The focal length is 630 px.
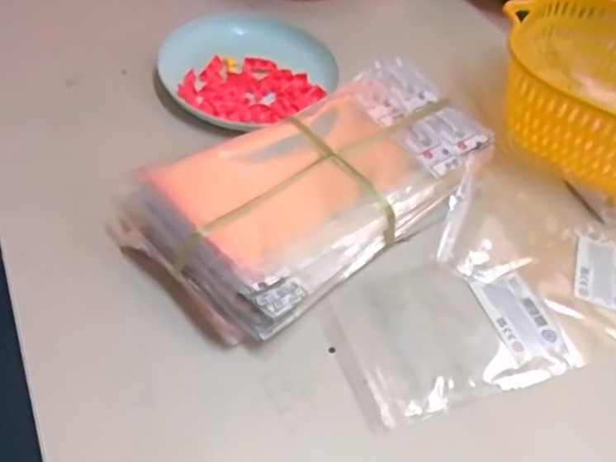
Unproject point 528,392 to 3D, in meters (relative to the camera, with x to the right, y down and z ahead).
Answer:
(0.132, 0.096, 0.377)

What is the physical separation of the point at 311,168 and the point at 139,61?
0.648 ft

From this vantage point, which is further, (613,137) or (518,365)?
(613,137)

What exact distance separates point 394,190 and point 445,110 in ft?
0.315

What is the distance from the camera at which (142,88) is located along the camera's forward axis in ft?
1.718

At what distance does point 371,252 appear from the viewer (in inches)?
16.54

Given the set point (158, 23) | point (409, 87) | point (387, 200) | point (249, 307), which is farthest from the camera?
point (158, 23)

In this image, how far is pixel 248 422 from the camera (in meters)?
0.365

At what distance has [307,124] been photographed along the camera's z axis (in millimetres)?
459

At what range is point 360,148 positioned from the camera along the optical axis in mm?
448

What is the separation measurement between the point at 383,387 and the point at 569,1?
1.266 ft

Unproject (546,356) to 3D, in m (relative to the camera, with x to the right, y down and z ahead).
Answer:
(0.151, 0.080, 0.399)

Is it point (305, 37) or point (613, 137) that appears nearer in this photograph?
point (613, 137)

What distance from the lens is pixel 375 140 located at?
17.84 inches

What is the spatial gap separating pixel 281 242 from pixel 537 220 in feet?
0.675

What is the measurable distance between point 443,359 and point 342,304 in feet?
0.229

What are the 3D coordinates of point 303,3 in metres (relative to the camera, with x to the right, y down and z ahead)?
(-0.004, -0.225, 0.624)

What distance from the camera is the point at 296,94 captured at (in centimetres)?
51.9

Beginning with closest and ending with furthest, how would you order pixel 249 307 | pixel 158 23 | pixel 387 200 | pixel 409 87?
1. pixel 249 307
2. pixel 387 200
3. pixel 409 87
4. pixel 158 23

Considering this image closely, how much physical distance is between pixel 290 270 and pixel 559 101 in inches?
9.11

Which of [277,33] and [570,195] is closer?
[570,195]

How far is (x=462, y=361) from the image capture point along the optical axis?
0.386m

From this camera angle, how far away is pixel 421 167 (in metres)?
0.443
